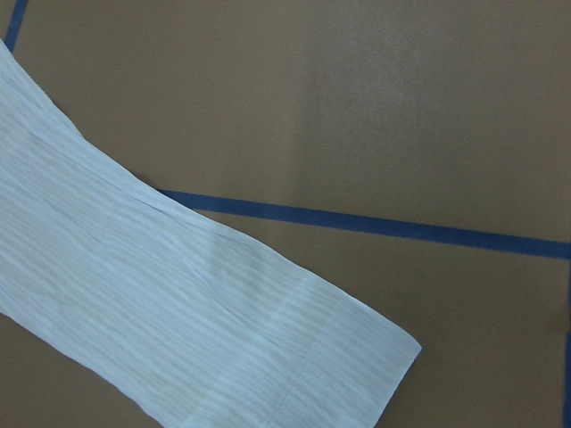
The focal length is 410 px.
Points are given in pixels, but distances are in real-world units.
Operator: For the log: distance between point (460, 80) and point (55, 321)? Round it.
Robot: Somewhere around 12 in.
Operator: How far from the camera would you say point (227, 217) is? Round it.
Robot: It's 10 in away.
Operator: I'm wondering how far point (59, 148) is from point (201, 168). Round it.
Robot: Roughly 4 in in a straight line.
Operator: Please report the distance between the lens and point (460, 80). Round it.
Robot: The camera is 10 in from point (460, 80).
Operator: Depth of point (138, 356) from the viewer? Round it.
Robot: It's 10 in away.
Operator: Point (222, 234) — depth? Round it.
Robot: 10 in, roughly.
